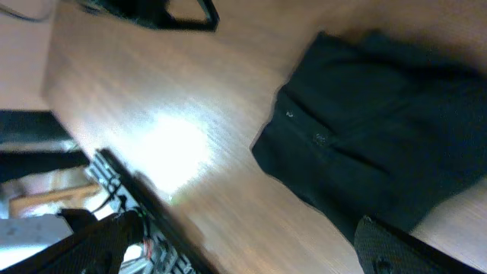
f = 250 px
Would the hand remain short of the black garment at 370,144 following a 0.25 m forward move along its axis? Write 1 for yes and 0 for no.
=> 0
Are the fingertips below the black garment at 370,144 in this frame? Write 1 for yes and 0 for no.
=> 1
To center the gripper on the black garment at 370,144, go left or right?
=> right
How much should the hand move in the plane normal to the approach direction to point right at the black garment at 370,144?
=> 0.117 m right / 0.028 m down
